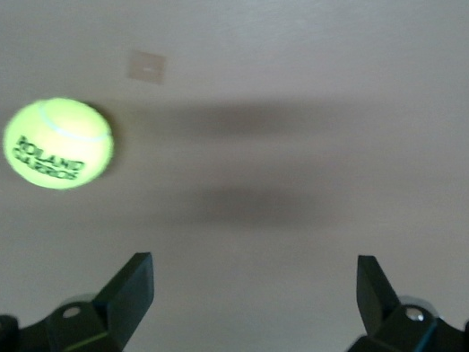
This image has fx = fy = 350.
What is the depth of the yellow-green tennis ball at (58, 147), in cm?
25.8
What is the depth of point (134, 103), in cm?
28.8
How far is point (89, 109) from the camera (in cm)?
26.7
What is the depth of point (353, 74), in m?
0.29
